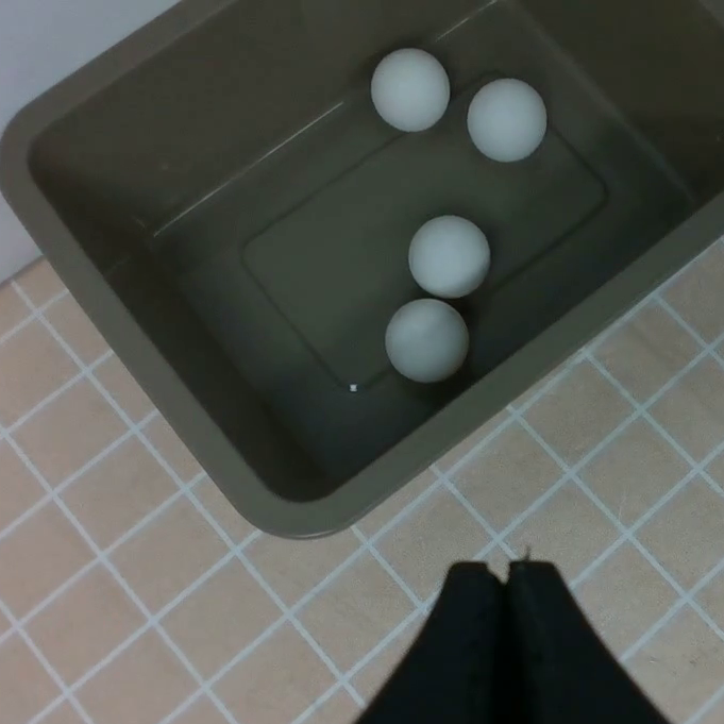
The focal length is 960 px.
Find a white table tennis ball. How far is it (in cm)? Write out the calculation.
Pixel: (507, 115)
Opposite edges: (478, 149), (535, 91)
Apparent size = √((535 − 478)² + (149 − 91)²) = 81 px
Physical size ≈ 3.8 cm
Depth = focal length × physical size ÷ apparent size = 960 × 3.8 ÷ 81 = 45.0 cm
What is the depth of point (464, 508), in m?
0.458
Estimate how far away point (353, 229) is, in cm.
48.8
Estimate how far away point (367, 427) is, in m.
0.459
